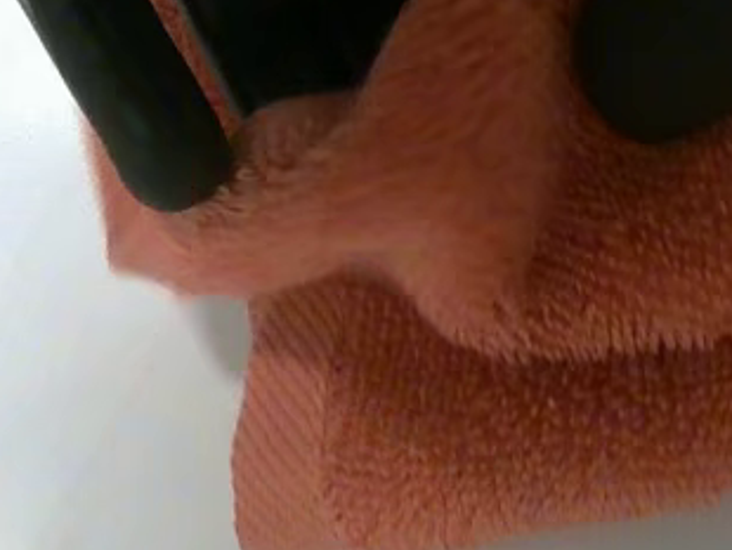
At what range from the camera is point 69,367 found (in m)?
0.19

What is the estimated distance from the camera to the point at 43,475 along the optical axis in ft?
0.59

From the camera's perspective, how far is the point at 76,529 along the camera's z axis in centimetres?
17.2

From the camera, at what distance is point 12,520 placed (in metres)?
0.18

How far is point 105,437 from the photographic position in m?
0.18

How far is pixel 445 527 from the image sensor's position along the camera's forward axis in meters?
0.12

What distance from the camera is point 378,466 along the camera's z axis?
125 millimetres

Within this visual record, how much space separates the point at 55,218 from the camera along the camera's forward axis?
213mm

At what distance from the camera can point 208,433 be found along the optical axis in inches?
6.49
